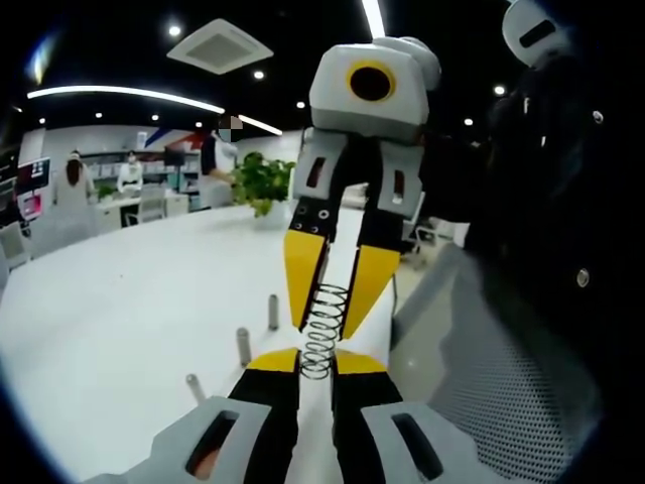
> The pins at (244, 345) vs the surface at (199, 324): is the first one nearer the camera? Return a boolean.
true
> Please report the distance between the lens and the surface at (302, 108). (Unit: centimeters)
390.7
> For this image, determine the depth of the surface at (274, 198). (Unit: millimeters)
843
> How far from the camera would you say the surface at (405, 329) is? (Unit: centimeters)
31.3
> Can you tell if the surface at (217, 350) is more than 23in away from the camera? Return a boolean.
false
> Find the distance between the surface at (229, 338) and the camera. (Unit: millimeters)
269
